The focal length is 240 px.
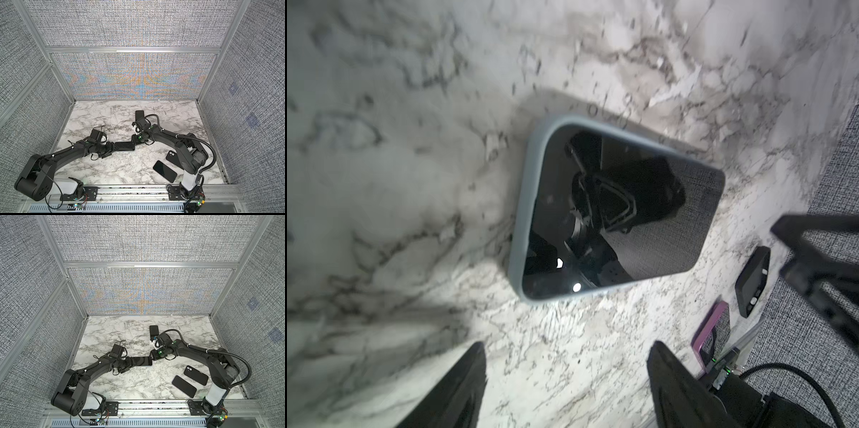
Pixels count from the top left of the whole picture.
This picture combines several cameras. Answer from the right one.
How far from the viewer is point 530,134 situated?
9.1cm

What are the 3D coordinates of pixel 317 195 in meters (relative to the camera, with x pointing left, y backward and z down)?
(0.066, -0.059, -0.004)

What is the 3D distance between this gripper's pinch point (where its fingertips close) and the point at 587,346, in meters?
0.073

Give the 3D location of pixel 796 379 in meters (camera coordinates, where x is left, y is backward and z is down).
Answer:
(-0.539, -0.586, 0.375)

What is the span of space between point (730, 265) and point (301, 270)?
358 millimetres

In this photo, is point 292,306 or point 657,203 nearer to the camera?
point 292,306

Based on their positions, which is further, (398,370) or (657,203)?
(657,203)

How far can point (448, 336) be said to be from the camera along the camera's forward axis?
93 millimetres

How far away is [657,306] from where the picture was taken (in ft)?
0.676

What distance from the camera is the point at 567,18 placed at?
3.44 inches

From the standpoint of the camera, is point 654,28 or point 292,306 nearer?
point 292,306

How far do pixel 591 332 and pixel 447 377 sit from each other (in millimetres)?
97

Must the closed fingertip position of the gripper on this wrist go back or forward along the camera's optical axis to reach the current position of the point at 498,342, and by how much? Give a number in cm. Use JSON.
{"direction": "forward", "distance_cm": 1.8}

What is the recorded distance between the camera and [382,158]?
0.215 ft

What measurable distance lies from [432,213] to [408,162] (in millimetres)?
16

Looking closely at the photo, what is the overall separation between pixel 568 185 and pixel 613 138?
0.027m

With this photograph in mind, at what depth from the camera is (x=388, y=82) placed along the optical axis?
62 mm

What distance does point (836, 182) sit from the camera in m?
0.551

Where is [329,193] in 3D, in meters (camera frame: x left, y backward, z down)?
(0.064, -0.061, -0.005)

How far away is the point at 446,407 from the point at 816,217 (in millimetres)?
204

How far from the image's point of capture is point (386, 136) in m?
0.065

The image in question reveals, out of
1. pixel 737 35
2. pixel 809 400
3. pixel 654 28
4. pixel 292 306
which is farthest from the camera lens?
pixel 809 400

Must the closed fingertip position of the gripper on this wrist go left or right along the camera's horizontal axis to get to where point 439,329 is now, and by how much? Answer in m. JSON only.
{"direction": "left", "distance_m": 0.048}

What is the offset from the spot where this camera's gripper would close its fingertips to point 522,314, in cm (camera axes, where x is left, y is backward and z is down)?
(2.1, -2.1, -0.7)

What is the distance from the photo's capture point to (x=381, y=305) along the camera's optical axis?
0.248 feet

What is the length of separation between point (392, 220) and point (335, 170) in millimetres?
18

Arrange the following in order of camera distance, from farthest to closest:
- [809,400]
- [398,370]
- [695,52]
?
[809,400], [695,52], [398,370]
